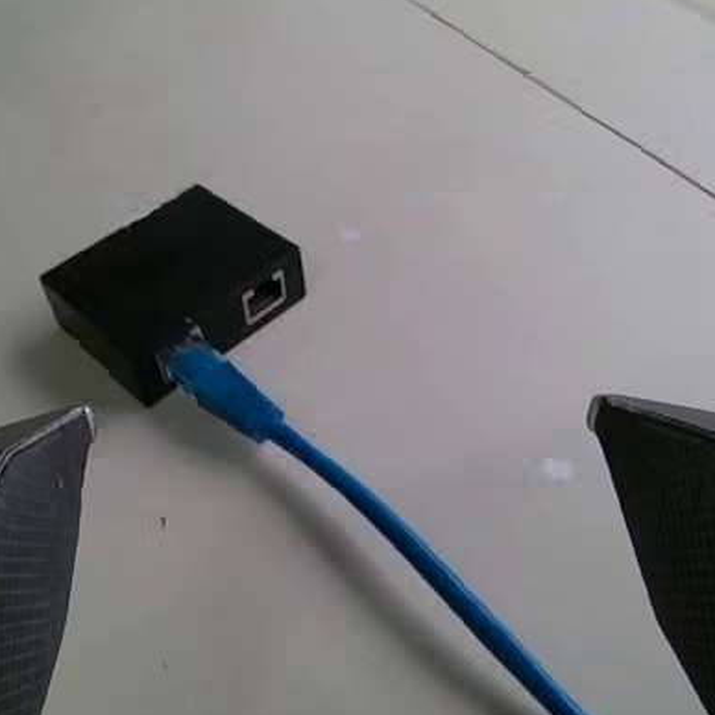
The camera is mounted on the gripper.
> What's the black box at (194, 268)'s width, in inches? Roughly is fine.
For the black box at (194, 268), the width is 2 in.
